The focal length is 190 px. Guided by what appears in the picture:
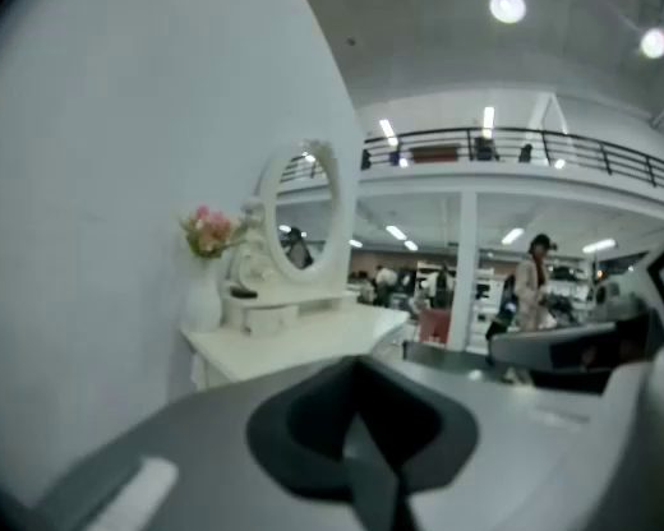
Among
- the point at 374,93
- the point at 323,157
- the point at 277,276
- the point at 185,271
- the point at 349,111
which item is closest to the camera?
the point at 185,271

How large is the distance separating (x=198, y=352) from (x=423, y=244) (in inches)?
220.32

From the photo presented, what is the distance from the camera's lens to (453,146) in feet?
8.291

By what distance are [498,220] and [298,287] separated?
158.35 inches

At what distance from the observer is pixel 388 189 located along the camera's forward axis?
295.1cm

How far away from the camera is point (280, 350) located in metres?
0.444

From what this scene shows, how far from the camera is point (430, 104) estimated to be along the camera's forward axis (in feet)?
9.890

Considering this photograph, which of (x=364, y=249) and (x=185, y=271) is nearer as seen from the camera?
(x=185, y=271)

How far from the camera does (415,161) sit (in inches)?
113.19

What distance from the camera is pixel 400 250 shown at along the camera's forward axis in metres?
5.497

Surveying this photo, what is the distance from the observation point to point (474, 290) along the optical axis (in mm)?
2258

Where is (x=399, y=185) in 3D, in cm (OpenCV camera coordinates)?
(107.0, -130.3, 285.5)

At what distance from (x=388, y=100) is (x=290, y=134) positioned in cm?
412.8

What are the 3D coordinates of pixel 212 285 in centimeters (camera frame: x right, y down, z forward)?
(-32.7, 5.5, 49.1)

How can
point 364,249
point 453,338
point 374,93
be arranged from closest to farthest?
point 453,338
point 374,93
point 364,249

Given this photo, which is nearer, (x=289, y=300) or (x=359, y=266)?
(x=289, y=300)

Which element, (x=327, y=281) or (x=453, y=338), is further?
(x=453, y=338)

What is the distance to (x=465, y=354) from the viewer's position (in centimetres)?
199.5

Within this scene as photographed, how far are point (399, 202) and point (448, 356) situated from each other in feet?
8.610

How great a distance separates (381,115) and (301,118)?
4.066 m

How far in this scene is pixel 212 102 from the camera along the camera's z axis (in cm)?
44.9

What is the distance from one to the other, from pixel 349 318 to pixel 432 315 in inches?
91.56

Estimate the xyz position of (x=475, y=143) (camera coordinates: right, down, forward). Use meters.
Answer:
(2.369, -2.073, 2.373)
